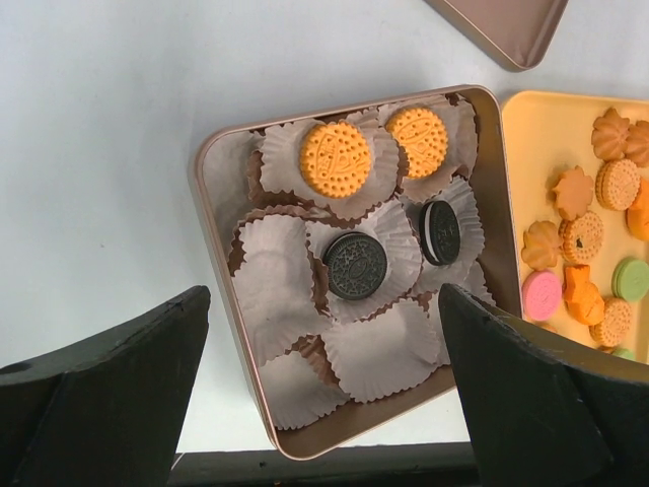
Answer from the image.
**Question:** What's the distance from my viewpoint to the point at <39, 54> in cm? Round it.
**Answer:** 20 centimetres from the camera.

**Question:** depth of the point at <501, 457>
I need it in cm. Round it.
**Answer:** Depth: 10 centimetres.

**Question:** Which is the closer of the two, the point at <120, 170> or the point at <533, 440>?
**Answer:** The point at <533, 440> sits closer.

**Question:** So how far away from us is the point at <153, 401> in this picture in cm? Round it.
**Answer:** Roughly 10 centimetres from the viewpoint.

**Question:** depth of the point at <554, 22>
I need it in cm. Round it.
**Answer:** Approximately 31 centimetres.

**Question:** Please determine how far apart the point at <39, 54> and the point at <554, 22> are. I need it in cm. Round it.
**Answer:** Approximately 36 centimetres.

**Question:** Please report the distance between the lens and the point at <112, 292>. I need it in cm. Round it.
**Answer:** It's 22 centimetres away.

